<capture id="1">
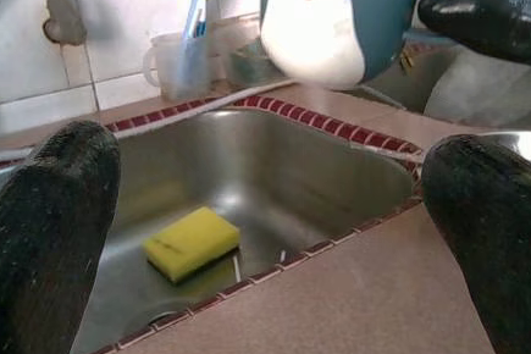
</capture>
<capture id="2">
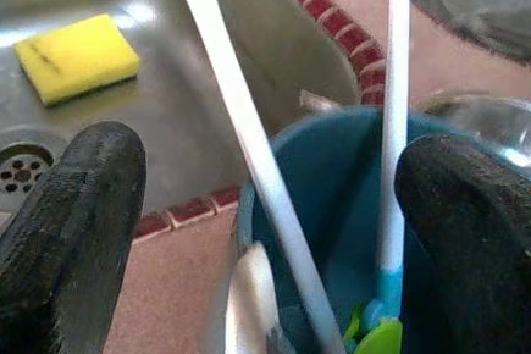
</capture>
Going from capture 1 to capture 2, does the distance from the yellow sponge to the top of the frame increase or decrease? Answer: Decrease
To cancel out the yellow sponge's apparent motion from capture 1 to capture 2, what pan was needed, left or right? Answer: Left
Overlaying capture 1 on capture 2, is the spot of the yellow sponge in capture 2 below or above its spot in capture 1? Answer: Above
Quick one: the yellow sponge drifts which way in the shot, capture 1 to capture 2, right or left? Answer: Left
